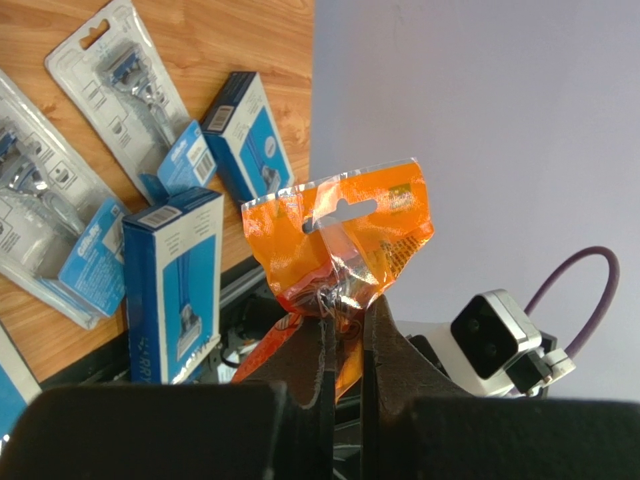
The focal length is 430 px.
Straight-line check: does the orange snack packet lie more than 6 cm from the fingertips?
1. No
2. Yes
1.
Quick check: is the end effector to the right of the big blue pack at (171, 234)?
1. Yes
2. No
1.
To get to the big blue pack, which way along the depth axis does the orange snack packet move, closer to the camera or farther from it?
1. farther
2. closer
1.
